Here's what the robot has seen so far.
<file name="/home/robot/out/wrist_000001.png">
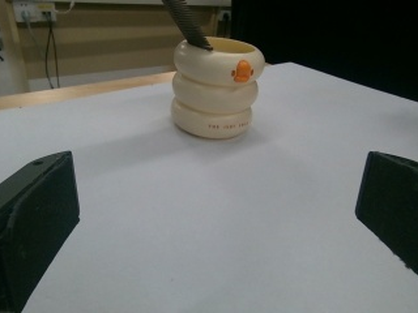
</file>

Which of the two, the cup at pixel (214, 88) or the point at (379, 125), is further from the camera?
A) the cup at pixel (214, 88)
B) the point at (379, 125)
B
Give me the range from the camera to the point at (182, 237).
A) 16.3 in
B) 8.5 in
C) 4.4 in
B
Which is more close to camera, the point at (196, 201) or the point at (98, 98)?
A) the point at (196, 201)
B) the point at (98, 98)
A
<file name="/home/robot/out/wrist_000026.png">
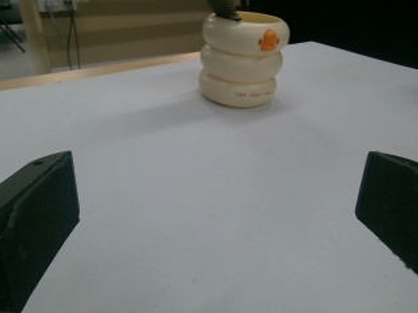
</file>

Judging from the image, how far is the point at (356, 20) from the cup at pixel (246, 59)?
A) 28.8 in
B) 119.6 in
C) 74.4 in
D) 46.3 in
D
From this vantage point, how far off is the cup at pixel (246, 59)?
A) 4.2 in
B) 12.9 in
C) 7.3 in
B
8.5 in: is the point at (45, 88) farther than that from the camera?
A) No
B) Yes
B
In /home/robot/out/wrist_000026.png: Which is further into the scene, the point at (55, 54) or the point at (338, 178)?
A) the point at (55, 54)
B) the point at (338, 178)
A
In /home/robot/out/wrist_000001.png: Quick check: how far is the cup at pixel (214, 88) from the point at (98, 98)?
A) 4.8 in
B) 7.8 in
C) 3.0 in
B
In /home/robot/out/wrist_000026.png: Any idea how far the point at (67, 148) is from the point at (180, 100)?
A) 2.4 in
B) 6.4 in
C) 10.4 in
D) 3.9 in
B
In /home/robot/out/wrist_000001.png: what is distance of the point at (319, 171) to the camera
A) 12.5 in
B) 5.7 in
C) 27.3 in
A
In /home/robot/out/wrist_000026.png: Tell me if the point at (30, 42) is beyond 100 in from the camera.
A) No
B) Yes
A
